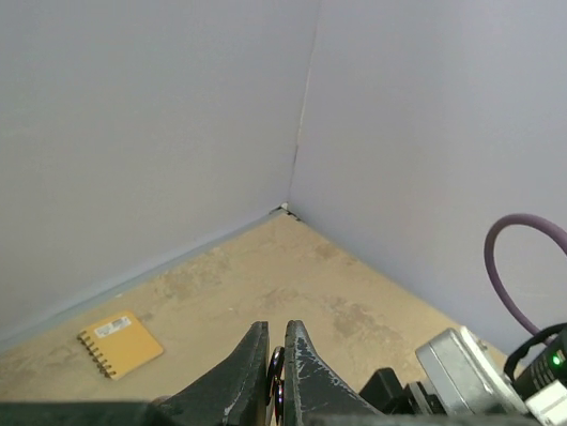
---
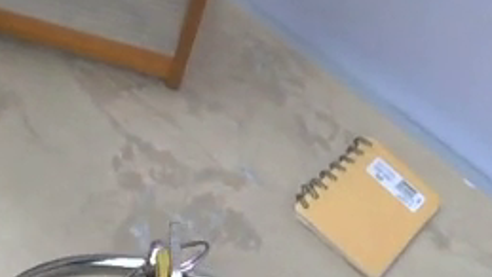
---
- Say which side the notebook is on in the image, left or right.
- right
